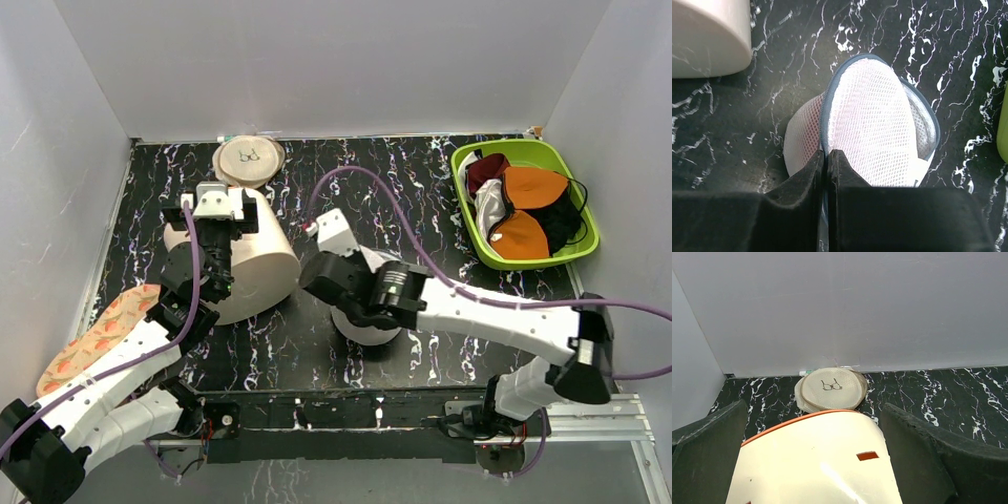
### Measure how far the cream cylinder at x=818, y=462 is from the gripper's fingertips. Report lengths in cm. Digits only.
6.3

